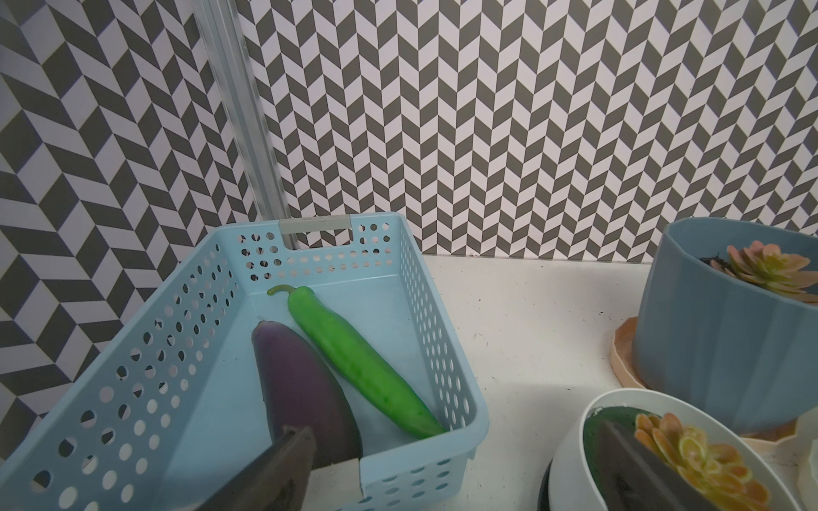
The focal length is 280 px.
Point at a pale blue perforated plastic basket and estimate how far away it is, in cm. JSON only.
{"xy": [154, 428], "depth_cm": 20.5}
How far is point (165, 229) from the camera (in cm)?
30.8
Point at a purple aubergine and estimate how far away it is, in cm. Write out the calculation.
Position in the image: (302, 392)
Opposite edges: (264, 401), (337, 382)
Apparent size = √((337 - 264)² + (401 - 382)²) = 75 px
Actual size ≈ 5.8 cm
Distance from the camera = focal length · actual size / apparent size = 280 · 5.8 / 75 = 21.7 cm
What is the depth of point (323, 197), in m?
0.453
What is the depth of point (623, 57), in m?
0.352
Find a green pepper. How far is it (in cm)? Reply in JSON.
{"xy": [345, 346], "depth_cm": 26.3}
